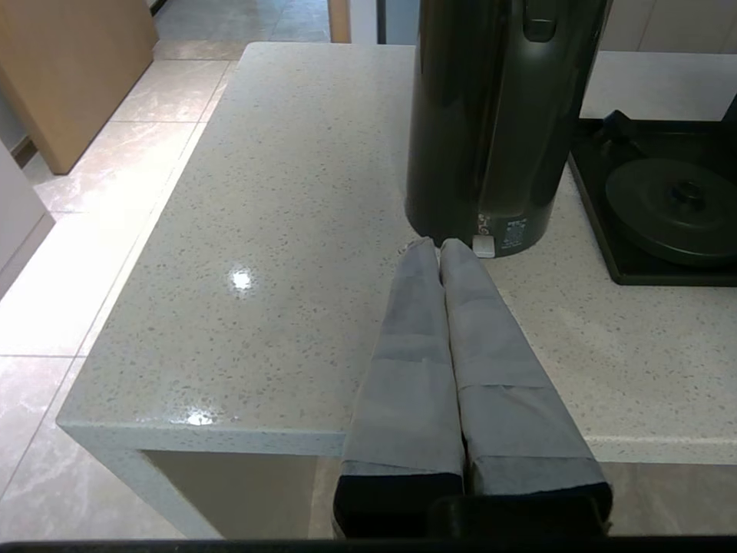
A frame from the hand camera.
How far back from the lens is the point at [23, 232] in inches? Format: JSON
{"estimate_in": 59.3}
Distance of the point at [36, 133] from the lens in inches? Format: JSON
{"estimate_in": 65.9}
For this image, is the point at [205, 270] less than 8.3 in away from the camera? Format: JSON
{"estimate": false}
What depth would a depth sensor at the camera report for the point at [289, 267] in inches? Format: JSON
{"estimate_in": 15.8}
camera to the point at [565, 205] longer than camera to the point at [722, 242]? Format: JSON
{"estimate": true}
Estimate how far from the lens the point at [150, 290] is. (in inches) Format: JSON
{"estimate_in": 15.5}
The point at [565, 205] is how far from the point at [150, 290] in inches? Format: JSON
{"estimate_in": 14.2}
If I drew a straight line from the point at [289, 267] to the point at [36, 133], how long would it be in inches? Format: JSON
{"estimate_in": 66.5}
